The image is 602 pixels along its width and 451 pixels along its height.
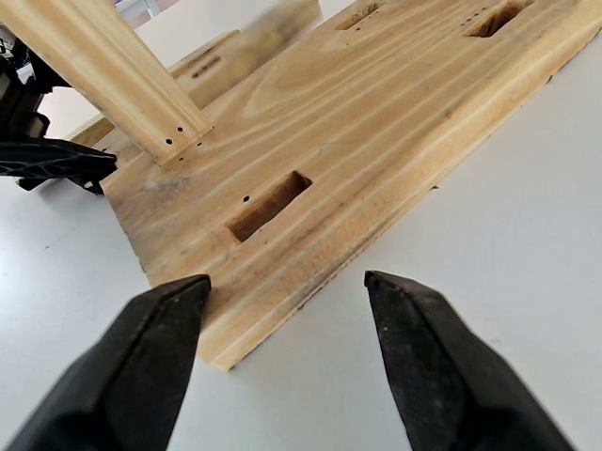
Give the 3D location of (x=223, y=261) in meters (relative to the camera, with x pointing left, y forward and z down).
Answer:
(0.029, 0.112, 0.005)

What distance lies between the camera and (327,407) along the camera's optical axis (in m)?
0.097

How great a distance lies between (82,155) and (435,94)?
8.73 inches

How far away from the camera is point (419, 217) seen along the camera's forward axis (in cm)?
13.1

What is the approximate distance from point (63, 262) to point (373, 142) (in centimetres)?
21.6

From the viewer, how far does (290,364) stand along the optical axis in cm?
11.1

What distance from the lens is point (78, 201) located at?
24.1cm

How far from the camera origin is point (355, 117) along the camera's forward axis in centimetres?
13.8

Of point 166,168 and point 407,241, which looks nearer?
point 407,241

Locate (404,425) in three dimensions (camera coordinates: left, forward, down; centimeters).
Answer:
(-2.7, 7.2, 4.4)

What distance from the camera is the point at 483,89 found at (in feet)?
0.404

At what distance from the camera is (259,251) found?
10.9 centimetres

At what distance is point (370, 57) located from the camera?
16.7cm

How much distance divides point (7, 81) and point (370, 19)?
26.4cm

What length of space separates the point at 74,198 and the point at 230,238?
0.208 metres

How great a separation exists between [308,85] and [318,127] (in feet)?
0.153

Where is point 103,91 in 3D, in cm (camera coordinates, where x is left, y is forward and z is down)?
(10.2, 15.0, -8.4)

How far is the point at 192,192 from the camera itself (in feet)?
0.480

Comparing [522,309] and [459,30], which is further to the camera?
[459,30]

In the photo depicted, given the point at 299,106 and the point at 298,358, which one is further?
the point at 299,106

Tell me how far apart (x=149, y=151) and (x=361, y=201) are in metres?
0.135
